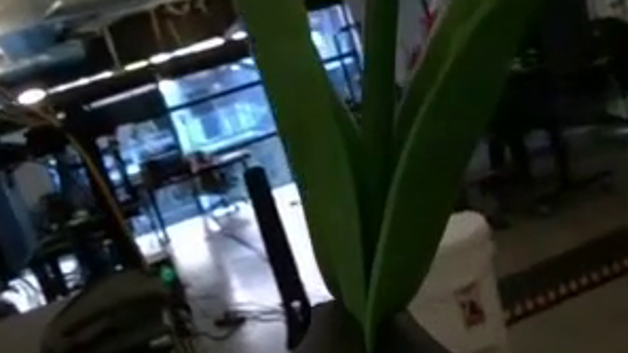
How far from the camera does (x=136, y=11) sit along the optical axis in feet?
18.867

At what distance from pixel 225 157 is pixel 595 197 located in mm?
2781

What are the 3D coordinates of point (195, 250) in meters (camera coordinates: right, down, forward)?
(-0.948, 0.595, 5.425)

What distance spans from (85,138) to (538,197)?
4125mm

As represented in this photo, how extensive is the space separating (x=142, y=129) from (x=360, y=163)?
5.517 m

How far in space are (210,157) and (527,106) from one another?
2.454 m

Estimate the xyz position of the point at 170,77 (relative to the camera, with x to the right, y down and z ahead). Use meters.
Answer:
(-1.183, -0.806, 5.647)

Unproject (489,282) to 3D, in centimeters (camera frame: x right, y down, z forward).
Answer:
(66.5, 40.5, 260.4)

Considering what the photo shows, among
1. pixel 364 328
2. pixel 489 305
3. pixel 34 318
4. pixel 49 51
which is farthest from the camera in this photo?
pixel 49 51

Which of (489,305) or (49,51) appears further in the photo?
(49,51)

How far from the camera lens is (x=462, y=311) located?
2586 mm

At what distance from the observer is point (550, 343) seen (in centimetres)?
282.8

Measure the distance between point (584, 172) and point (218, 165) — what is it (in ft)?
9.185

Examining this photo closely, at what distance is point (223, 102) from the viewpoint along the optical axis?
5607mm

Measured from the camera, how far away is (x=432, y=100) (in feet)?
0.301

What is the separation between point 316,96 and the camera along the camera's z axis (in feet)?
0.330

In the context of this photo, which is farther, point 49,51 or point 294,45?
point 49,51

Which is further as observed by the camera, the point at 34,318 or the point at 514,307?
the point at 514,307

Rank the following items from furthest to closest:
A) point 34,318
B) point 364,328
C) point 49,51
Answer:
1. point 49,51
2. point 34,318
3. point 364,328

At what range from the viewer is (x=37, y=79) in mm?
5530

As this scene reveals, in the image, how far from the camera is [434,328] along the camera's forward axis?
2.566 meters

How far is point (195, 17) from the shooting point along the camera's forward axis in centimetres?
581.7

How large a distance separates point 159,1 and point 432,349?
6042 millimetres
